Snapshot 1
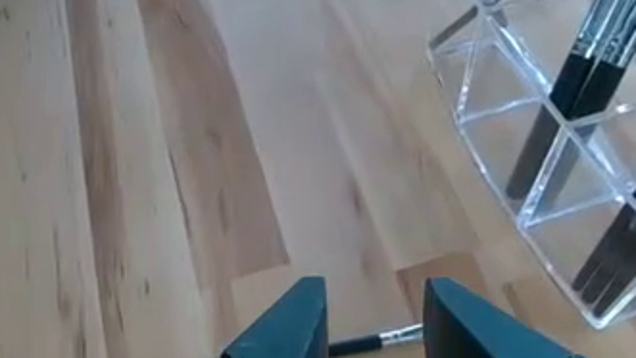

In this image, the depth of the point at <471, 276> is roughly 28 centimetres.
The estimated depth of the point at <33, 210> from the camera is 31 centimetres.
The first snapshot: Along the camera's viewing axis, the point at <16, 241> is 30 centimetres out.
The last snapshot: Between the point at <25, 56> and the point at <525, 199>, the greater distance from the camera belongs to the point at <25, 56>.
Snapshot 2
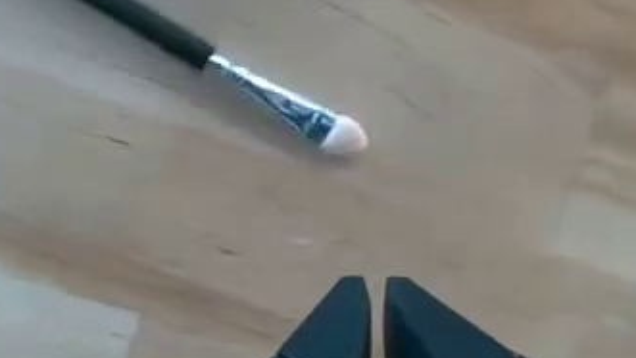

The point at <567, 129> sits 15 centimetres from the camera.
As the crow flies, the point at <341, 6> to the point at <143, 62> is 4 centimetres.
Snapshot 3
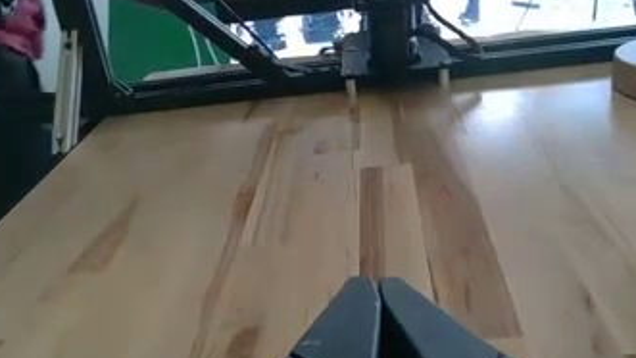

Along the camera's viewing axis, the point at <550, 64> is 72 centimetres out.
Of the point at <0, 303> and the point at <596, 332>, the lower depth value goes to the point at <596, 332>.
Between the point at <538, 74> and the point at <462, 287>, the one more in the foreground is the point at <462, 287>.
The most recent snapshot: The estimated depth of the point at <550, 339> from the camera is 32 centimetres.
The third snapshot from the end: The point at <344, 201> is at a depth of 31 centimetres.
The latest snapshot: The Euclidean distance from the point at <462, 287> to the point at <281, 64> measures 44 centimetres.
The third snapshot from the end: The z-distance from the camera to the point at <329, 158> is 32 centimetres.
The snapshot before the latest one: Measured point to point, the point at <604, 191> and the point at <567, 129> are 2 centimetres apart.
